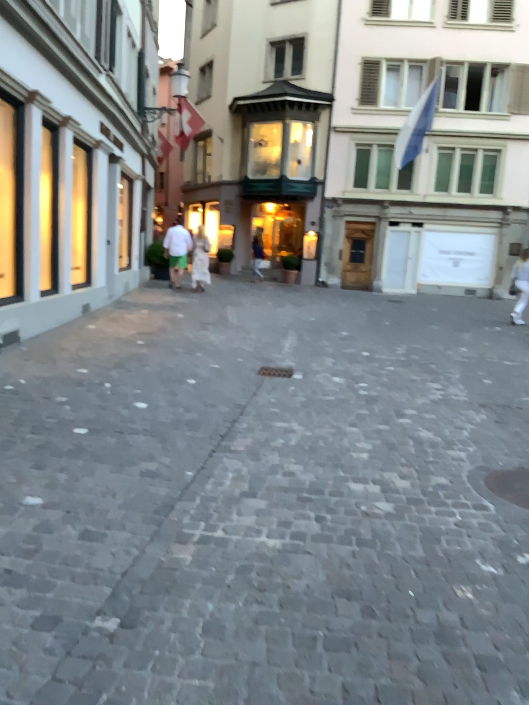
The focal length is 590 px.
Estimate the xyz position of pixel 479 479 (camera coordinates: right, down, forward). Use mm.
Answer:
(1248, 777, 3422)

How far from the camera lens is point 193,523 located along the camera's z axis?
2.75 m

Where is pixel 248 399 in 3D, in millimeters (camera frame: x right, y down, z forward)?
(-127, 448, 4859)

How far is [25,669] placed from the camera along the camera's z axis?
175 centimetres

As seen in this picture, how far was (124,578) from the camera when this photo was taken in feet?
7.43

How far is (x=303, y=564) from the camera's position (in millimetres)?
2414

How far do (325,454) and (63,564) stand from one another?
183 centimetres

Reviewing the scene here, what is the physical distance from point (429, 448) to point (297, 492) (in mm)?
1194

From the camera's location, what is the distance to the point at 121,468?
3328 millimetres

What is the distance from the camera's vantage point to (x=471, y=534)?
2750 mm

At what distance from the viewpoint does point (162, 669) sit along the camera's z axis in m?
1.78

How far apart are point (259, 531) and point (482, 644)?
1.05 m

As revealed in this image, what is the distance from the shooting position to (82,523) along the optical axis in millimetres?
2654

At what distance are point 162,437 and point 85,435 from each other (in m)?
0.49

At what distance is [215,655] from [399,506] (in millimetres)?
1437

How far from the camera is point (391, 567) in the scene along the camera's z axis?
242 cm

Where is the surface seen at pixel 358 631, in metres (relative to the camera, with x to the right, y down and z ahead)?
(0.32, 0.97, 2.00)
